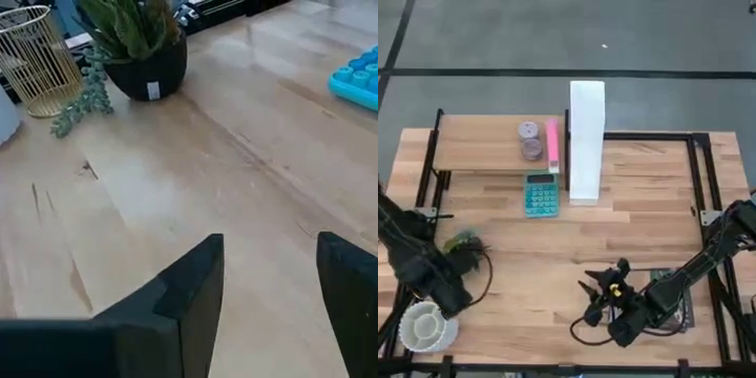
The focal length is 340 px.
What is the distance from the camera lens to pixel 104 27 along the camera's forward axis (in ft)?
1.14

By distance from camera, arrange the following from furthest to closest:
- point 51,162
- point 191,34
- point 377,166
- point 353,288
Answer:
point 191,34, point 51,162, point 377,166, point 353,288

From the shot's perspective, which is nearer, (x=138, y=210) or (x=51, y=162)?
(x=138, y=210)

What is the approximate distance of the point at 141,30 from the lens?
13.72 inches

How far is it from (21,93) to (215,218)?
13.24 inches

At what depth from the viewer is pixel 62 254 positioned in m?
0.27

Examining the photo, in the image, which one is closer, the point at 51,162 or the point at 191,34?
the point at 51,162

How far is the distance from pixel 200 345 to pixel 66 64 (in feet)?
1.54

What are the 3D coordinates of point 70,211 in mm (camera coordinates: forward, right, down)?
(303, -96, 19)

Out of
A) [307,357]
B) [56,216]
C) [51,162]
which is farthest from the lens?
[51,162]

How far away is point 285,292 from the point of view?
0.20 metres

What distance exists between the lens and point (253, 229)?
239 millimetres

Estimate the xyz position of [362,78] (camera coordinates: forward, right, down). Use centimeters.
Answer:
(29.6, 16.3, -10.4)

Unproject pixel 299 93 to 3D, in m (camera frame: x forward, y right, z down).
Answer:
(0.352, 0.120, -0.103)

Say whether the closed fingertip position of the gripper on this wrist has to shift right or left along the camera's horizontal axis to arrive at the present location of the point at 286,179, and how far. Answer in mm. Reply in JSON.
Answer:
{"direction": "right", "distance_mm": 50}

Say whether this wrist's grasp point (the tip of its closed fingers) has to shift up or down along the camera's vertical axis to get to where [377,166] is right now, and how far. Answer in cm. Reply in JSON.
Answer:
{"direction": "up", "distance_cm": 3.7}

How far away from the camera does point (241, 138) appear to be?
32.1 cm

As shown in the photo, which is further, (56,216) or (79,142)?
(79,142)

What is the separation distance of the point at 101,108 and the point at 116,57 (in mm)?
70

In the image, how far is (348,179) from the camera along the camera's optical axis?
0.25m

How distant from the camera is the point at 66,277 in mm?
253

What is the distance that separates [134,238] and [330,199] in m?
0.15

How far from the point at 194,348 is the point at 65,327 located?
0.117 ft

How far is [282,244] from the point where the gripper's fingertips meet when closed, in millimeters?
125

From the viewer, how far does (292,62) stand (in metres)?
0.41

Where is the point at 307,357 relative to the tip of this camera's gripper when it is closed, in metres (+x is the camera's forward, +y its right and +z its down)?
(0.065, 0.033, 0.070)

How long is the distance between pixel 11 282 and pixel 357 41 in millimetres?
452
